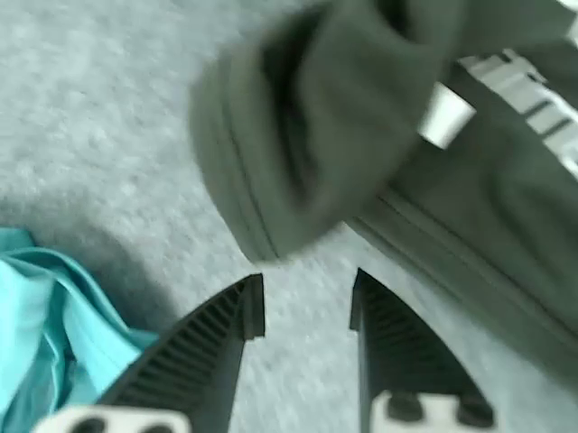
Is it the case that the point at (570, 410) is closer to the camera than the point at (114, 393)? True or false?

False.

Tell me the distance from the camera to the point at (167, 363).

The point at (167, 363) is at a depth of 3.7in.

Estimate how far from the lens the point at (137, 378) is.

Seen from the camera, the point at (137, 378) lies at a depth of 3.4in.

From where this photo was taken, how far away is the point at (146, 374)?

Seen from the camera, the point at (146, 374) lies at a depth of 3.5in.

